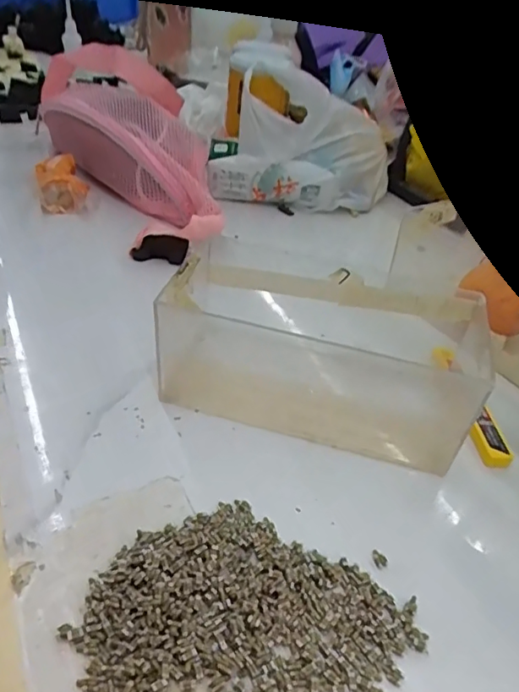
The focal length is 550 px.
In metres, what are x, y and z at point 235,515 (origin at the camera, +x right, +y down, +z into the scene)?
(-0.012, 0.084, 0.273)

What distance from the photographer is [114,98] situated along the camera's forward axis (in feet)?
1.793

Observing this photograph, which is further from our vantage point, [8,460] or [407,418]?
[407,418]

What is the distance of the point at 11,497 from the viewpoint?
271mm

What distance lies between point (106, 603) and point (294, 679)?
8.2 cm

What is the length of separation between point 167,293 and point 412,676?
0.700 ft

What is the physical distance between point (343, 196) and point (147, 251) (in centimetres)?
22.4

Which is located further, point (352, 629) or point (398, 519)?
point (398, 519)

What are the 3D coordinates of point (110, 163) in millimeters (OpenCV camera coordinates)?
(-166, -203, 614)

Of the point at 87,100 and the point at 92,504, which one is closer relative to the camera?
the point at 92,504

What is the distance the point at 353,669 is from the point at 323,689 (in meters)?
0.015

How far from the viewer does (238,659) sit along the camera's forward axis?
0.717ft

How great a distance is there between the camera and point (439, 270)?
0.541 metres

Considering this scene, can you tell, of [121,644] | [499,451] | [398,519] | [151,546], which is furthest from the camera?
[499,451]

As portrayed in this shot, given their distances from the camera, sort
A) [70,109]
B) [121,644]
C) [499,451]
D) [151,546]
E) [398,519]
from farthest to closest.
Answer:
[70,109] > [499,451] > [398,519] > [151,546] > [121,644]

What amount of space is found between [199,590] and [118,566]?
0.122 ft

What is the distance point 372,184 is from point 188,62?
0.547m

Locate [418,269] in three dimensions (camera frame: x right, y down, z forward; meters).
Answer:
(0.155, -0.074, 0.537)

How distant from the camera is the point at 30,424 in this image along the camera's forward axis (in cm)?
31.0

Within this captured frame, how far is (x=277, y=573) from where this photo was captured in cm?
24.6

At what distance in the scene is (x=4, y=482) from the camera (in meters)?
0.277

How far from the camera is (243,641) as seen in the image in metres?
0.223

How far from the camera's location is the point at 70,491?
27.9cm
